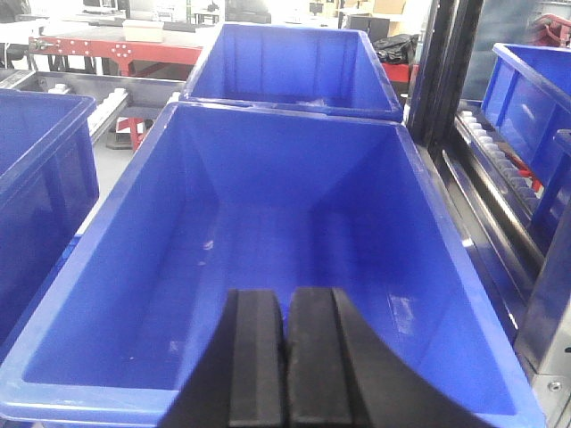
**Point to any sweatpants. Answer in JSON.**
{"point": null}

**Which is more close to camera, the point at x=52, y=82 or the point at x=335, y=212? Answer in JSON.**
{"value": "point at x=335, y=212"}

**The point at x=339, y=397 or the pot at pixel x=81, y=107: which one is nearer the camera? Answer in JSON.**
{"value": null}

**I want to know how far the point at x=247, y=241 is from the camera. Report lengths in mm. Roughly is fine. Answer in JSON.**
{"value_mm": 669}

